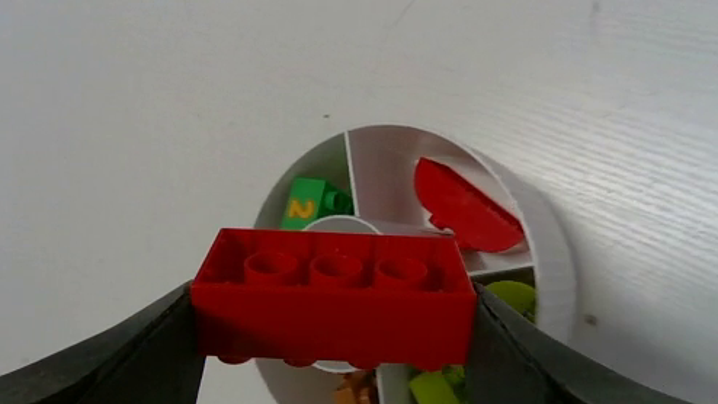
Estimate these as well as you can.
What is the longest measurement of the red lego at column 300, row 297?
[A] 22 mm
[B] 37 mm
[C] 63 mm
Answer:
C
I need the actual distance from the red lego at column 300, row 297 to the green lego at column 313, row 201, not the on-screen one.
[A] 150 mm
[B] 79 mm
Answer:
A
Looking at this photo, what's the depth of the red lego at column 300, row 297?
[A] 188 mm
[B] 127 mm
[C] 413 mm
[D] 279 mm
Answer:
B
